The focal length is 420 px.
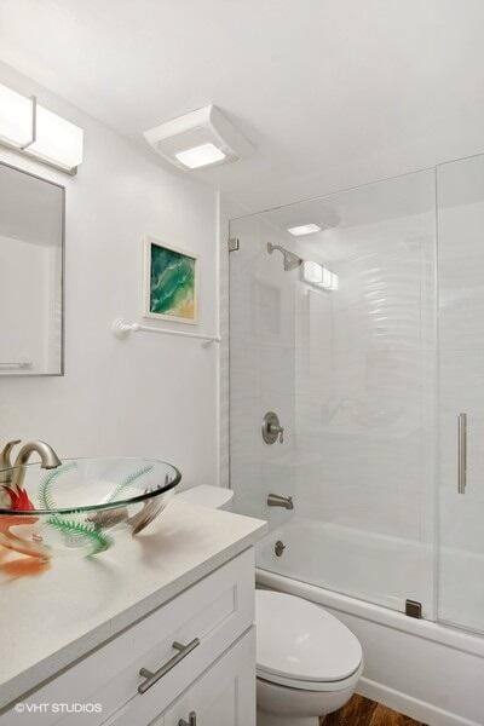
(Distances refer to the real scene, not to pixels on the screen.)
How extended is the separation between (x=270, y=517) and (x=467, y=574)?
3.03 feet

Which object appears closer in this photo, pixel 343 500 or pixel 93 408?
pixel 93 408

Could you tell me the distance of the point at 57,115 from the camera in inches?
51.2

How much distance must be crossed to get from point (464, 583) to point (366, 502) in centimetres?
53

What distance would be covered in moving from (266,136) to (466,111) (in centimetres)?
70

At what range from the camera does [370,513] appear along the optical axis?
7.09 ft

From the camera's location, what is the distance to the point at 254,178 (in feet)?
6.50

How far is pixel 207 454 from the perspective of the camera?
204cm

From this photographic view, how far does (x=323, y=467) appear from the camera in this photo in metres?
2.24

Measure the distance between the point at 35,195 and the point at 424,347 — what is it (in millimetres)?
1721

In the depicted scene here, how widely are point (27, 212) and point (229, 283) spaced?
3.61ft

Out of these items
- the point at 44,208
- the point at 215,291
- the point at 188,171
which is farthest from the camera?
the point at 215,291

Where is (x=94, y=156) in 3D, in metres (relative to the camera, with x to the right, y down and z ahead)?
(-0.52, -0.73, 1.49)

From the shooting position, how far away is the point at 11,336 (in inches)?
48.1

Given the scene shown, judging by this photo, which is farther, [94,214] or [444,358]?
[444,358]

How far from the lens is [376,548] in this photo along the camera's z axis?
208cm

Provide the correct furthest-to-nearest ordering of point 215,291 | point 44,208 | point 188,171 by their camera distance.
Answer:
point 215,291, point 188,171, point 44,208

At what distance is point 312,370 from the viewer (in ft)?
7.35

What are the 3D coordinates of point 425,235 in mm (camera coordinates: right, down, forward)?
(877, -611, 2020)

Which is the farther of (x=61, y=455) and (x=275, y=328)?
(x=275, y=328)

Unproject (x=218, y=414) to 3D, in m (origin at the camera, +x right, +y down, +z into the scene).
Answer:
(-0.12, 0.26, 2.12)

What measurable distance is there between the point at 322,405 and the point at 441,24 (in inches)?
61.8

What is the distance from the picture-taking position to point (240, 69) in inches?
49.9
